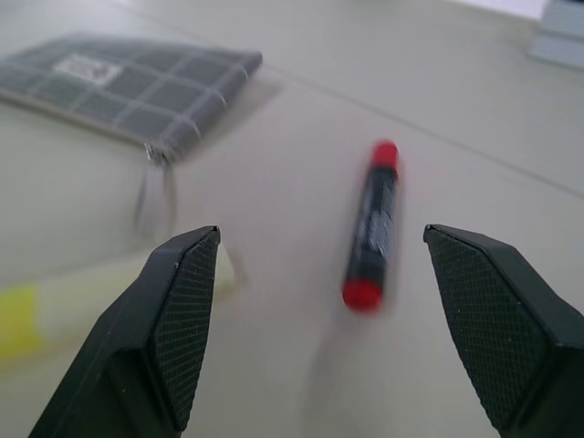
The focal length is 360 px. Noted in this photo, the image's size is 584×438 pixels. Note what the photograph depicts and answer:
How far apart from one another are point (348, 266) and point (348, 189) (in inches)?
2.69

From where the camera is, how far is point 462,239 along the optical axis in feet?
0.274

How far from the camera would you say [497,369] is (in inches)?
2.66

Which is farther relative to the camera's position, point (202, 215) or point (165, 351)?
point (202, 215)

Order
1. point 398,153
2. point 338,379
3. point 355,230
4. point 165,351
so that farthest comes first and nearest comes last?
point 398,153 > point 355,230 > point 338,379 > point 165,351

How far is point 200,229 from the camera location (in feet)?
0.311

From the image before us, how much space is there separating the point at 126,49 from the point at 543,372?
0.347 m

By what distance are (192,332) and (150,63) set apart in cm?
27.2

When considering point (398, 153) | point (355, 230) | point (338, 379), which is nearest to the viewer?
point (338, 379)

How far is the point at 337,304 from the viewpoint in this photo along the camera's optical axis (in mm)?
163

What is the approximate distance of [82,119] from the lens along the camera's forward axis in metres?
0.241

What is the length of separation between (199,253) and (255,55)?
26.9cm

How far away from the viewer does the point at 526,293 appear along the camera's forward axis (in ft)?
0.209

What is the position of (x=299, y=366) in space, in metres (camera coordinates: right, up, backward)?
(0.004, -0.057, -0.138)

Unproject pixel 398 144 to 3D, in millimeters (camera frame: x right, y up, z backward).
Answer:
(80, 54, -263)

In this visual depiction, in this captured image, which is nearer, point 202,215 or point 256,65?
point 202,215

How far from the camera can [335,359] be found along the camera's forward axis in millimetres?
141

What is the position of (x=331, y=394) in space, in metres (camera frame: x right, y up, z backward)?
(0.015, -0.063, -0.129)

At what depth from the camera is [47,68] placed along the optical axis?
278 mm

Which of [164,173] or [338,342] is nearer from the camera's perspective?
[338,342]

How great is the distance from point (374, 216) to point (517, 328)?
126mm

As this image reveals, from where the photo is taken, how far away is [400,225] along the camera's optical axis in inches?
8.00
